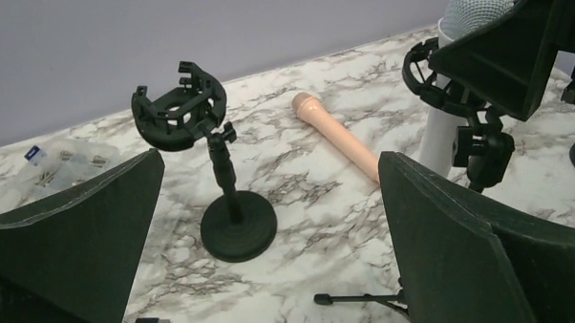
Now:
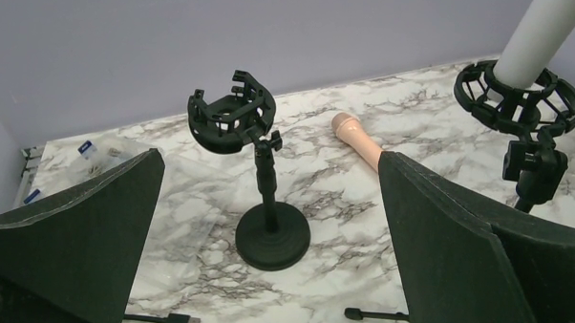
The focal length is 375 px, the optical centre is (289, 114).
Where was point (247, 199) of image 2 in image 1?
[211, 190]
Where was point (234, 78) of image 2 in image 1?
[180, 70]
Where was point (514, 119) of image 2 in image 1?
[462, 101]
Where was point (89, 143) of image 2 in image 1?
[36, 148]
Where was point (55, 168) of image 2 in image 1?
[2, 178]
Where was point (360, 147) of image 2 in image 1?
[322, 126]
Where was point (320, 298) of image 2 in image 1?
[290, 284]
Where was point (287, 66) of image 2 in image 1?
[242, 48]
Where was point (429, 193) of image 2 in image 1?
on the gripper
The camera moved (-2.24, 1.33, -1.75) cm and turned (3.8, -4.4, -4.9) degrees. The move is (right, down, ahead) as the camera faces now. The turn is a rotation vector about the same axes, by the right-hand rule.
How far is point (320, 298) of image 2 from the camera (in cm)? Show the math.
Match in image 1: (290, 284)
Lens distortion: small
Corrected for the turn = (290, 284) rotated by (-3.8, 4.4, 4.9) degrees = (303, 316)
Shift in y = 316 − 298 = 18 px
Pixels from centre = 316 − 114 = 202 px
Depth = (focal length × move down − pixels from centre × move ahead) / shift = (375 × 1.33 − 202 × (-1.75)) / 18 = (498.75 − (-353.5)) / 18 = 852.25 / 18 = 47.3 cm
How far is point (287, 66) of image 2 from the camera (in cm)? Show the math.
Match in image 1: (242, 48)
Lens distortion: small
Corrected for the turn = (242, 48) rotated by (-3.8, 4.4, 4.9) degrees = (276, 71)
Shift in x = 276 − 287 = -11 px
Pixels from centre = 276 − 289 = -13 px
Depth = (focal length × move right − pixels from centre × move ahead) / shift = (375 × (-2.24) − (-13) × (-1.75)) / (-11) = (-840 − 22.75) / (-11) = -862.75 / (-11) = 78.4 cm
